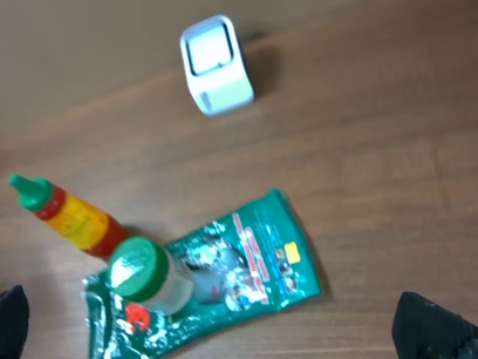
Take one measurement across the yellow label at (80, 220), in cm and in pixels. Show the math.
Physical size ≈ 5.0 cm
Opposite edges: (68, 238), (92, 205)
Size in pixels = √((92 − 68)² + (238 − 205)²) = 41 px
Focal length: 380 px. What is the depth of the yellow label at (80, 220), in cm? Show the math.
Depth = focal length × physical size / size in pixels = 380 × 5.0 / 41 = 46.3 cm
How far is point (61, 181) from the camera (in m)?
0.689
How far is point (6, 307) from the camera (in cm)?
8.6
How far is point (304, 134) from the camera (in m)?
0.509
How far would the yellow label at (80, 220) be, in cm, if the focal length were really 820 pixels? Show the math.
Depth = focal length × physical size / size in pixels = 820 × 5.0 / 41 = 100.0 cm
